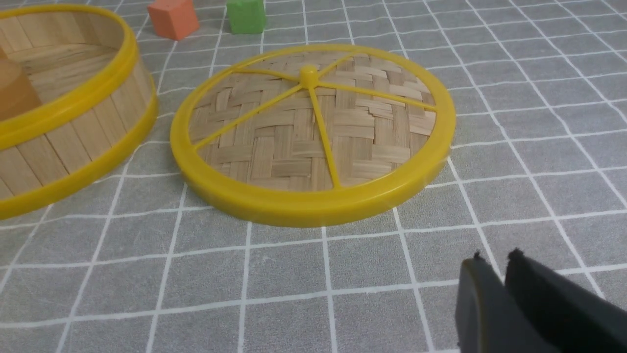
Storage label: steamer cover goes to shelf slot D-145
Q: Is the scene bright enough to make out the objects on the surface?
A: Yes, the lighting is bright enough to see the objects clearly.
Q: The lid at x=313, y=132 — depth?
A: 314 mm
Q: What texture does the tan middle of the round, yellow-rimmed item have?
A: Woven
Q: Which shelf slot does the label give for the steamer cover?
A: The label gives shelf slot D-145.
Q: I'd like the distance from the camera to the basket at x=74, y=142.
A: 315 mm
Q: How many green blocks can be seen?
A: There is one green block.
